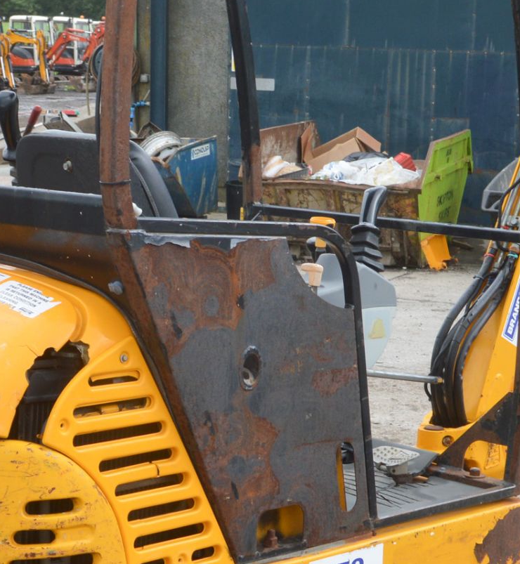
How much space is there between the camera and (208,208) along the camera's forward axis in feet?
49.7

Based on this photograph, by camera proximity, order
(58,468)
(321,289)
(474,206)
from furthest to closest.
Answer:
(474,206) → (321,289) → (58,468)

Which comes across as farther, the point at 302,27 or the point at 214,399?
the point at 302,27

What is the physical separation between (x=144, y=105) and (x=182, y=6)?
1.25 metres

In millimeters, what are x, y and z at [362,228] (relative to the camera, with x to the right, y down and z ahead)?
(301, -157, 4130)

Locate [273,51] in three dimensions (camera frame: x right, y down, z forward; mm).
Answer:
(149, -2602, 15917)

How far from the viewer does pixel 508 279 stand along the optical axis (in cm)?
437

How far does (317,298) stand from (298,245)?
7.60m

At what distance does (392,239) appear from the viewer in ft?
43.7

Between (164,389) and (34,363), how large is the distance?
290 mm

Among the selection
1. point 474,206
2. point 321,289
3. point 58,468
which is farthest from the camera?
point 474,206

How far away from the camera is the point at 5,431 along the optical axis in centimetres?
296

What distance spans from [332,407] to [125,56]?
105 cm

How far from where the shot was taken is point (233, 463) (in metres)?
3.25

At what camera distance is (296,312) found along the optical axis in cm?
337

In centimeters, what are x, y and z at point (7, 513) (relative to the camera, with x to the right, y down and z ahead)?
(-53, 48, 294)

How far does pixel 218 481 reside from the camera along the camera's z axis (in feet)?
10.6

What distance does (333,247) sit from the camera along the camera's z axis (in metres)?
3.58

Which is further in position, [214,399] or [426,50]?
[426,50]

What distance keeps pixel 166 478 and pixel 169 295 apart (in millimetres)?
422

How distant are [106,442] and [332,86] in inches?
504

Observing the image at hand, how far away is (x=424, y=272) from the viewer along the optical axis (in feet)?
42.9

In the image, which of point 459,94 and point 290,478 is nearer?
point 290,478
